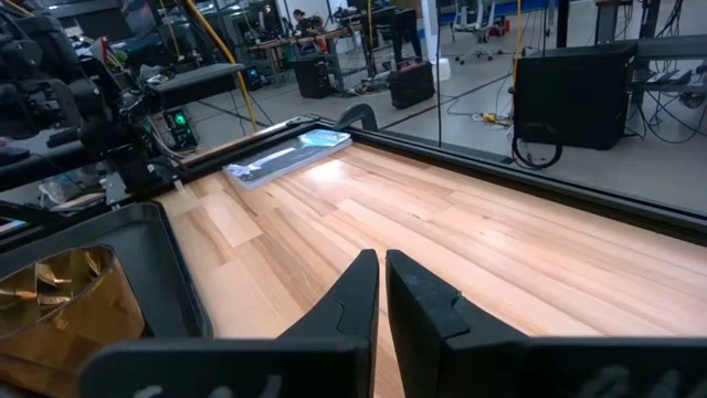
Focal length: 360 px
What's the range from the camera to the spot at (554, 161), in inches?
83.9 inches
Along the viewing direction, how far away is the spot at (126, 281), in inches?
9.4 inches
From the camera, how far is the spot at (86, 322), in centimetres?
20.6 centimetres
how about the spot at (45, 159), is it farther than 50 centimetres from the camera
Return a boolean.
true
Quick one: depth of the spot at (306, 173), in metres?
0.599 metres
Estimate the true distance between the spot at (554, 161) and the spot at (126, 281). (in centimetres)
235.5 centimetres
